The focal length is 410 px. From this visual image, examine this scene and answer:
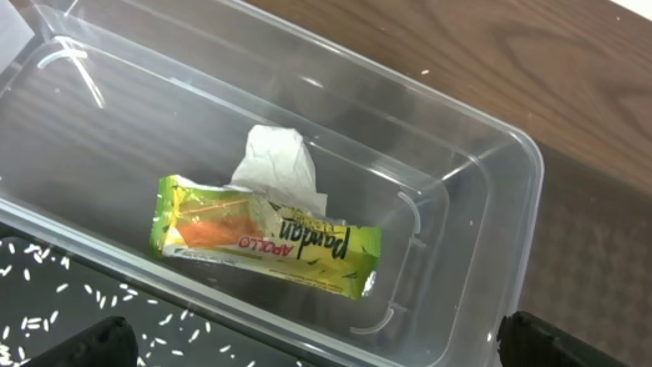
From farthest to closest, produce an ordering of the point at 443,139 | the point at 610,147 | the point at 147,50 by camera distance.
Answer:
the point at 610,147
the point at 147,50
the point at 443,139

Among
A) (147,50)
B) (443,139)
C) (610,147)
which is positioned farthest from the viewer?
(610,147)

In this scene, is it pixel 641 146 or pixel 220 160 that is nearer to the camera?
pixel 220 160

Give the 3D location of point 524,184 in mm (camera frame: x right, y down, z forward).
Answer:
(99, 0, 205)

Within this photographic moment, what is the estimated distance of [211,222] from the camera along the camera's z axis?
0.760ft

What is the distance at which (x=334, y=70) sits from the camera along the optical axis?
0.216 metres

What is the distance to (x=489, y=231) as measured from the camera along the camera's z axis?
213mm

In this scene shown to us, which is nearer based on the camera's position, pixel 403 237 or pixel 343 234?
pixel 343 234

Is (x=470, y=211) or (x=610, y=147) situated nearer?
(x=470, y=211)

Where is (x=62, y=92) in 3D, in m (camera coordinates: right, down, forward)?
(-0.182, -0.062, 0.274)

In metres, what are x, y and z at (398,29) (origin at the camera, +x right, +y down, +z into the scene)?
(0.061, -0.130, 0.347)

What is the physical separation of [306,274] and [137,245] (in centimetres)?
11.2

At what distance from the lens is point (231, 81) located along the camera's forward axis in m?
0.280

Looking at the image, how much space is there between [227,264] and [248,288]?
33 millimetres

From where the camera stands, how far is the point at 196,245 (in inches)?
9.09

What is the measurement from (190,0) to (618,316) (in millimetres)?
359

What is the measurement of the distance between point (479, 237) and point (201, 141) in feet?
0.626

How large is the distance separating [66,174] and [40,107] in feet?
0.169

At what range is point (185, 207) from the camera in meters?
0.234

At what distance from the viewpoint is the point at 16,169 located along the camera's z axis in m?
0.253

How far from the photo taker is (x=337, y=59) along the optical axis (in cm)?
20.9

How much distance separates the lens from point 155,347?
0.775 ft

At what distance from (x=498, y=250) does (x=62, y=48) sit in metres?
0.311
